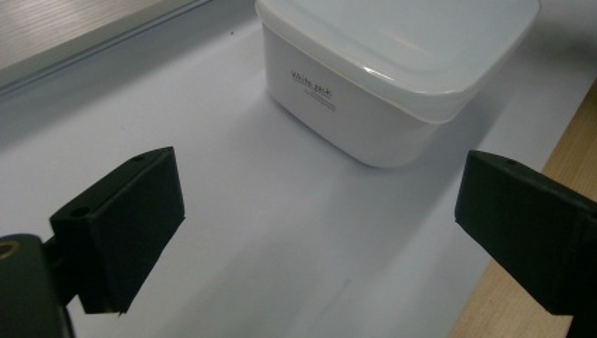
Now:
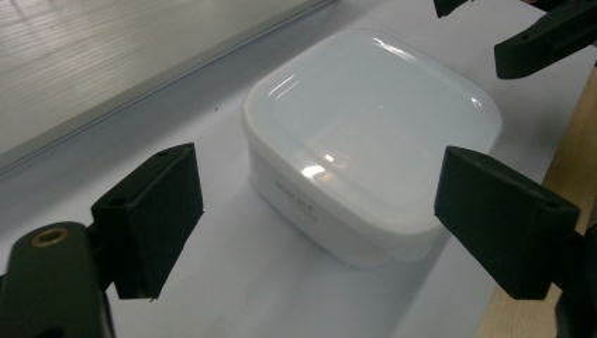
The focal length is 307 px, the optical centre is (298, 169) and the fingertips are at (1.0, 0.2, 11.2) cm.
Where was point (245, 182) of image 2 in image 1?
[261, 95]
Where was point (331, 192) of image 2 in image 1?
[352, 57]
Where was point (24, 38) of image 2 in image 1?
out of view
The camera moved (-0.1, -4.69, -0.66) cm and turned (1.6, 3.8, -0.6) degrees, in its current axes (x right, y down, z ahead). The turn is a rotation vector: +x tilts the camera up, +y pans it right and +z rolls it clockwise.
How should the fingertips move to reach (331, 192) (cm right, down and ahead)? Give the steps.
Same point in image 1: (352, 57)
Lens distortion: small
With the camera's turn undone = (352, 57) rotated by (-1.6, -3.8, 0.6) degrees = (332, 68)
Parallax in y = 68 - 192 = -124 px
Pixels from centre = 68 - 169 = -101 px
Depth = (focal length * move down - pixels from centre * move ahead) / parallax = (307 * (-4.69) - (-101) * (-0.66)) / (-124) = (-1439.83 - 66.66) / (-124) = -1506.49 / (-124) = 12.1 cm
Right of the camera = (x - centre x) * depth / focal length = (331 - 298) * 12.1 / 307 = 1.3 cm
Down from the camera = (y - centre y) * depth / focal length = (192 - 169) * 12.1 / 307 = 0.9 cm
Offset = (right, down, depth) - fingertips = (1.3, 0.9, 12.1) - (1.0, 0.2, 11.2) = (0.3, 0.7, 0.9) cm
Would closing now pinch that exact spot? maybe
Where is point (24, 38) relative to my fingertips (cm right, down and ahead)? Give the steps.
Same point in image 1: out of view, so can't triangulate
Depth by eye ≈ 23.1 cm
Right of the camera ≈ -20.8 cm
Down from the camera ≈ -9.9 cm
Offset = (right, down, depth) - fingertips = (-20.8, -9.9, 23.1) - (1.0, 0.2, 11.2) = (-21.8, -10.1, 11.9) cm
Would closing now pinch that exact spot? no
